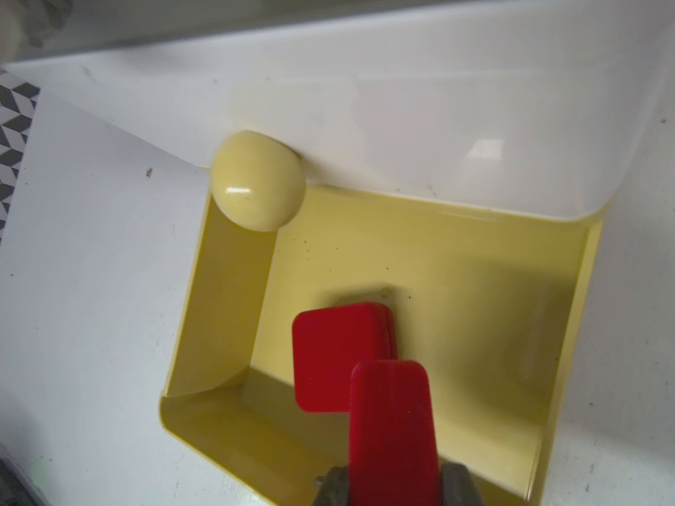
Given 15 cm, is the red box at 391,414 nearer the camera than that? Answer yes or no.
=> yes
dist the surface at 369,173 to the red box at 391,414? Tell me briefly.
=> Around 6.9 cm, point to point.
Distance of the surface at 663,448 relative to the surface at 42,318? Tell me briefly.
=> Roughly 54.9 cm.
What's the depth of the surface at 663,448 in this frame? Tell me briefly.
=> It's roughly 11.8 cm from the lens.
Depth reading at the surface at 42,318? Tell me briefly.
=> Maybe 41.5 cm.
Distance from camera to the surface at 369,173 minus distance to the surface at 576,167: what is it? Tell me briefly.
=> About 4.4 cm.
Need depth of the surface at 634,241 from the camera. Tell me briefly.
=> Close to 13.8 cm.
Find the depth of the surface at 449,157. Tell me briefly.
=> Close to 7.9 cm.
